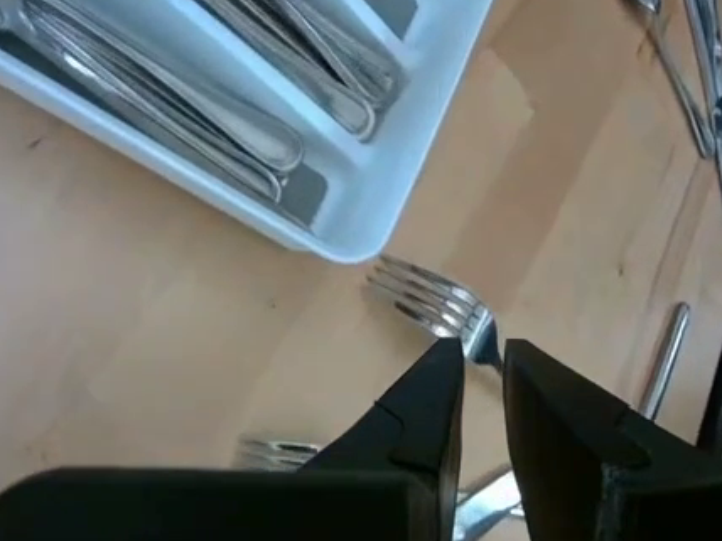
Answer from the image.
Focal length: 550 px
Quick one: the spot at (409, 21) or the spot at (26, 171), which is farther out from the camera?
the spot at (409, 21)
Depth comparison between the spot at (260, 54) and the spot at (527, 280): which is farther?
the spot at (527, 280)
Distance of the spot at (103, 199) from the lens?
about 210 millimeters
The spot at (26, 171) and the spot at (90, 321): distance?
about 56 millimeters
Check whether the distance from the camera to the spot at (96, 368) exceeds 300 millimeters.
nope
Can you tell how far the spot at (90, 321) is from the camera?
about 203 millimeters
